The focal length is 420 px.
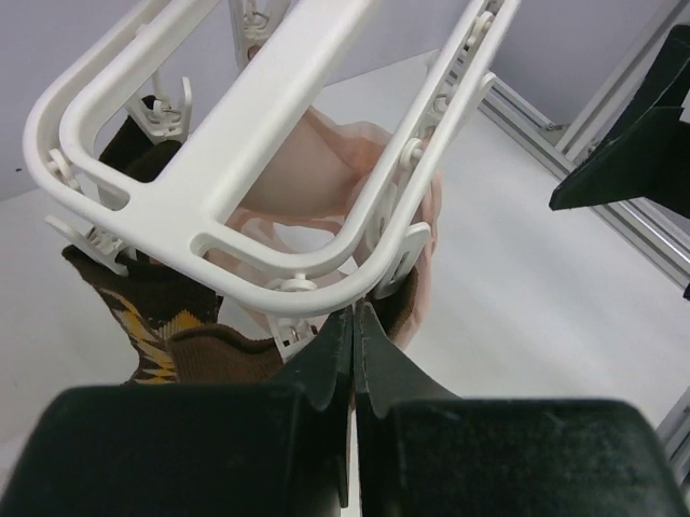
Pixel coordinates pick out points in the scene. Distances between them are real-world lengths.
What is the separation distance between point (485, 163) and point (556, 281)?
235mm

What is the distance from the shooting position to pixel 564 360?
551 mm

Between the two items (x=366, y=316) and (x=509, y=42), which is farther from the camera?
(x=509, y=42)

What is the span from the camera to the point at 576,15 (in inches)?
28.92

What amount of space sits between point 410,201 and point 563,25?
2.701 feet

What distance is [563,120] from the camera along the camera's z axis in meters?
0.83

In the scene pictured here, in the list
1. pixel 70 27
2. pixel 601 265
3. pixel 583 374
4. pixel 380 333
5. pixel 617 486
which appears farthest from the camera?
pixel 601 265

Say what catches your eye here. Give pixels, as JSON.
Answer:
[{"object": "white hanger", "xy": [280, 108]}]

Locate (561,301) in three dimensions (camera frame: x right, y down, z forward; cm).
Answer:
(30.0, 5.6, 59.7)

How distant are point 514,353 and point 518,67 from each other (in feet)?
2.04

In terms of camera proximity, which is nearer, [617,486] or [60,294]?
[617,486]

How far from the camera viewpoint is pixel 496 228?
25.47 inches

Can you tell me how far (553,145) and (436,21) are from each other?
354mm

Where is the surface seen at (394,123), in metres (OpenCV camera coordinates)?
(0.082, -0.246, 0.754)

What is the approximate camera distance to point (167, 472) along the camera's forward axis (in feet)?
0.10

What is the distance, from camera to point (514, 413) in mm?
34

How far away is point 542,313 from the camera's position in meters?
0.58

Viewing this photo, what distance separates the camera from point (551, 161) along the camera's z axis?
2.410 ft
